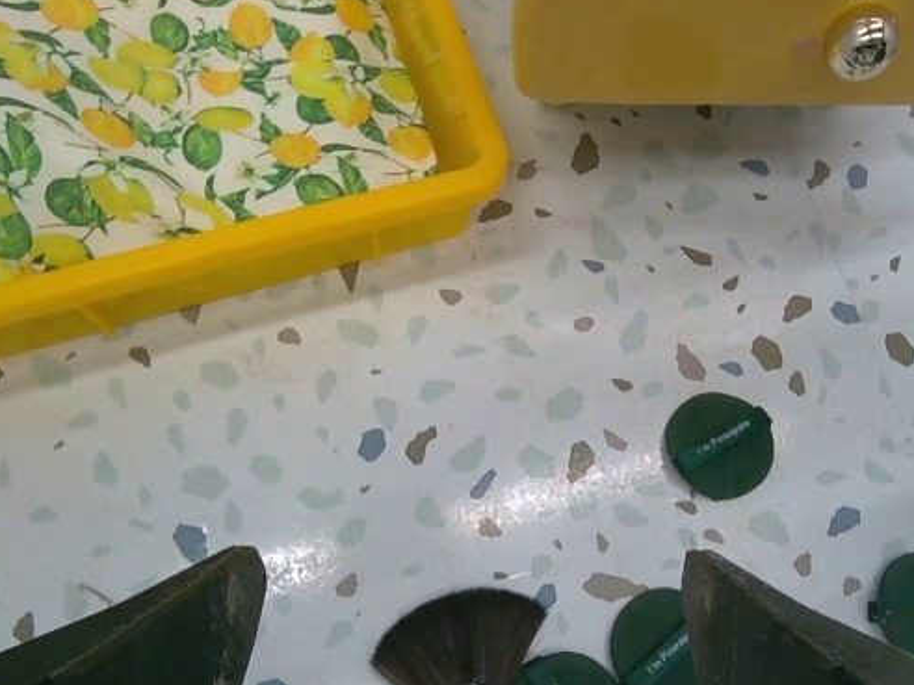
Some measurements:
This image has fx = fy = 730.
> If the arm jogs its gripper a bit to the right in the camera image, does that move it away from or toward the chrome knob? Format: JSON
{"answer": "toward"}
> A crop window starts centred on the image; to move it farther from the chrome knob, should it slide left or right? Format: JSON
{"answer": "left"}
